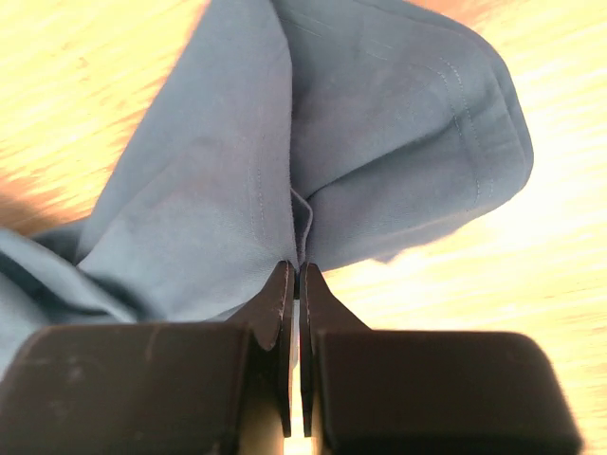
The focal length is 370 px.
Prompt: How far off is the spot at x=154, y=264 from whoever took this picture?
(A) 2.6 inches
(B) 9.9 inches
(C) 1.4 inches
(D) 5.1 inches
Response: B

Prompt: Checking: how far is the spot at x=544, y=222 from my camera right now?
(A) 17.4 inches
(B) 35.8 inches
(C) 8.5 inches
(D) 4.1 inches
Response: C

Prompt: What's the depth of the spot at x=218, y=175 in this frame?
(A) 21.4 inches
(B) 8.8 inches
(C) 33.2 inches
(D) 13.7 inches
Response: B

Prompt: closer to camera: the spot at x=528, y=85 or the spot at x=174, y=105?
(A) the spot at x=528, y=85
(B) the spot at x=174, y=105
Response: A

